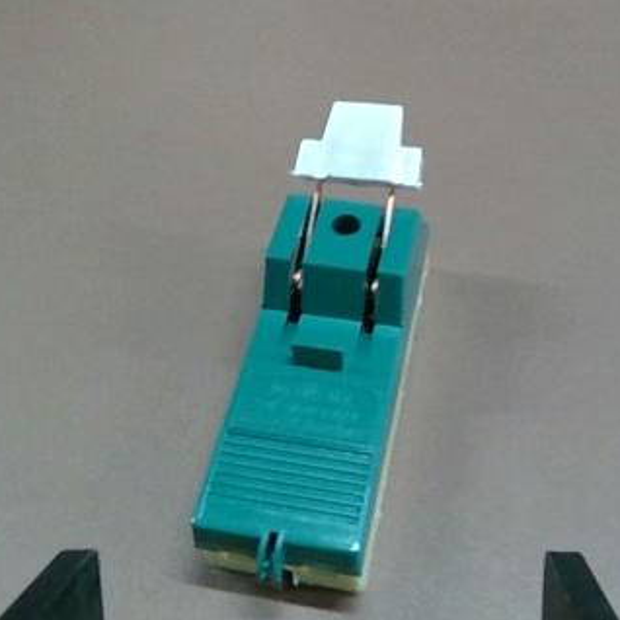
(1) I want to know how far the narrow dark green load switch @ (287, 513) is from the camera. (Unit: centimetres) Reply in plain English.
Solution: Roughly 18.6 cm from the viewpoint.
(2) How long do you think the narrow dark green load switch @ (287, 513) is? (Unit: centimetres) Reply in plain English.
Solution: Around 14.1 cm, longest side.
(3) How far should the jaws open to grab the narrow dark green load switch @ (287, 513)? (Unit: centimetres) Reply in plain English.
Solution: Close to 4.4 cm.
